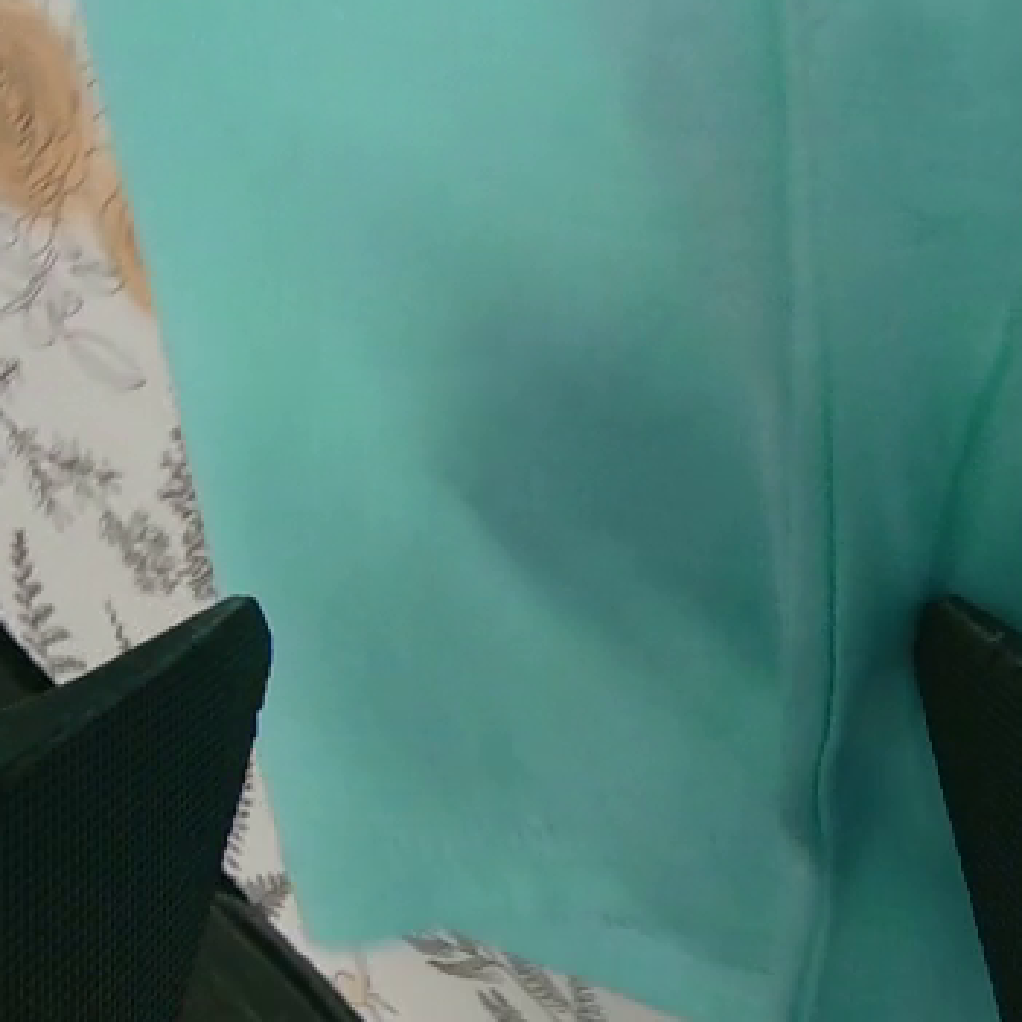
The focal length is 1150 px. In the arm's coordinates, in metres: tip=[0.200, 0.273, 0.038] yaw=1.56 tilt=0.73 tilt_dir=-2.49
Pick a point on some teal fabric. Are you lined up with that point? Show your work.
Teal fabric: pixel (732, 214)
Where the gripper would land, going straight down: (663, 567)
Gap right in the image ≈ 0.009 m
Gap up in the image ≈ 0.051 m
Image right, in the arm's axes = (cos(yaw), sin(yaw)) = (cos(1.56), sin(1.56)) = (0.011, 1.000)
Image up, in the arm's axes = (-sin(yaw), cos(yaw)) = (-1.000, 0.011)
Move = gap right · image right + gap up · image up = 0.009 · (0.011, 1.000) + 0.051 · (-1.000, 0.011) = (-0.051, 0.010) m
New position = tip + move = (0.200, 0.273) + (-0.051, 0.010) = (0.149, 0.283) m
Distance to move = √((-0.051)² + 0.010²) = 0.052 m
Lined up (within 0.02 m)? 0.052 ≥ 0.02, so no
